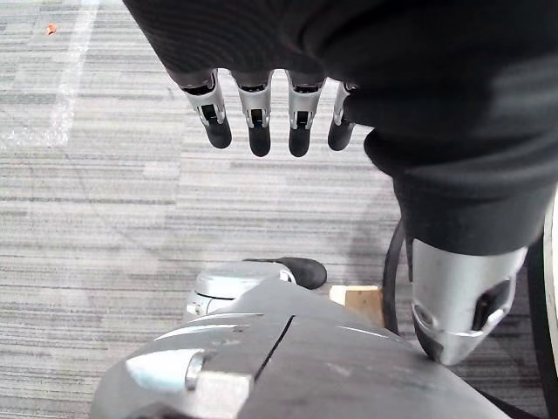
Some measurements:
| the point at x=53, y=273 z-depth | 21 in. |
| measured distance the point at x=53, y=125 to the point at x=15, y=188 | 6 in. |
| viewer distance to the point at x=318, y=196 | 22 in. |
| the point at x=15, y=188 z distance from camera | 22 in. |
